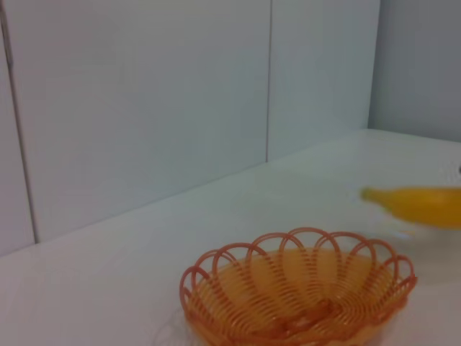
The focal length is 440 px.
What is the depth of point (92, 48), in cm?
45.2
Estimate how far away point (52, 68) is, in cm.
42.7
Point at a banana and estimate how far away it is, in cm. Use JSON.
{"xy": [439, 215], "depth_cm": 37.5}
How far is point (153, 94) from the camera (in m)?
0.523
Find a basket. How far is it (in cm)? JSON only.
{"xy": [293, 295], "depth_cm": 34.7}
